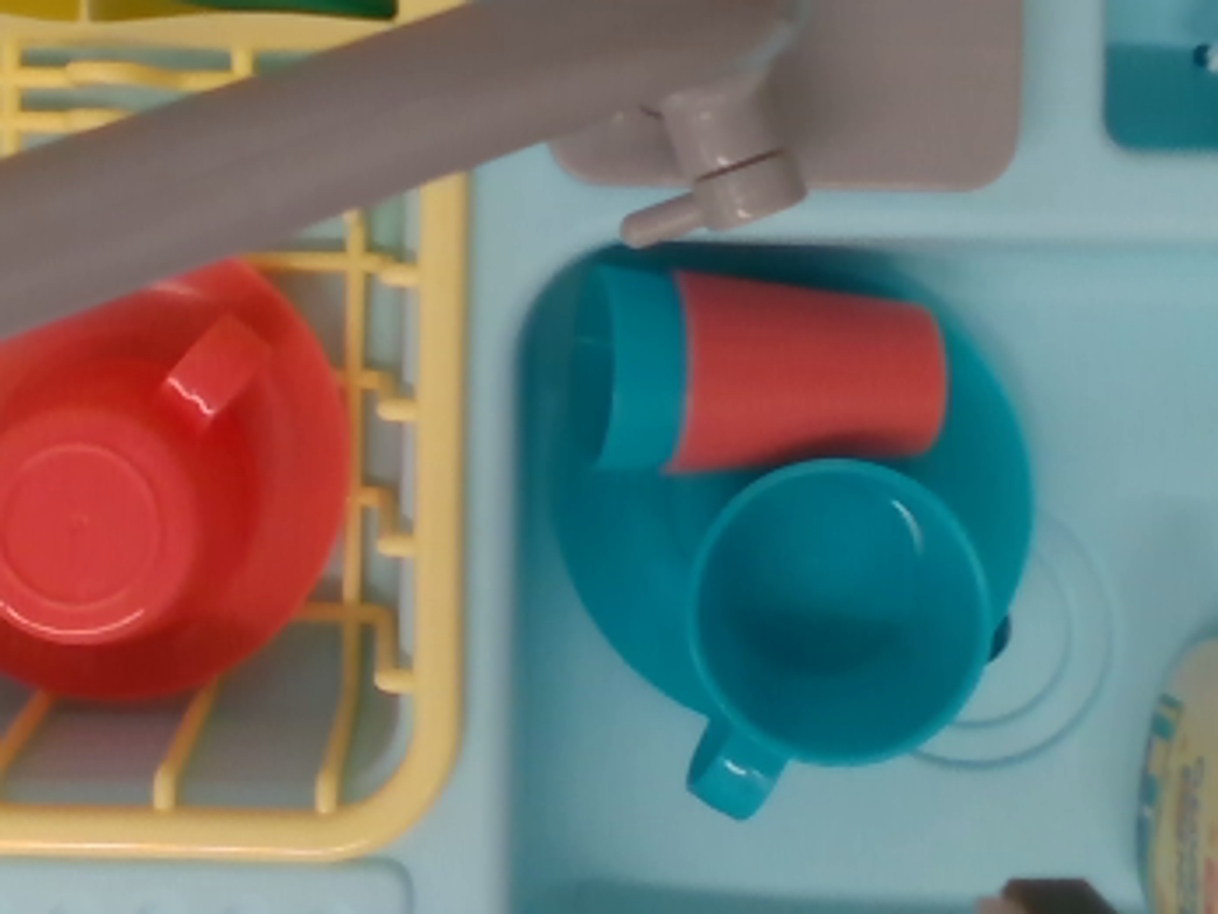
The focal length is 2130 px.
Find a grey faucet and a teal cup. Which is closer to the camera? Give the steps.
Grey faucet: at (190, 201), depth ≈ 21.8 cm
Teal cup: at (827, 607), depth ≈ 44.9 cm
Compare the depths: 21.8 < 44.9
Closer to the camera: grey faucet
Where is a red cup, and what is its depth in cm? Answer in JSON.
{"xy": [803, 372], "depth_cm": 41.2}
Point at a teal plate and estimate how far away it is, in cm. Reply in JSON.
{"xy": [617, 551], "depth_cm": 44.1}
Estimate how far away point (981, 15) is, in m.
0.374
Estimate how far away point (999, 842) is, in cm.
45.5
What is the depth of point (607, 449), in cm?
40.8
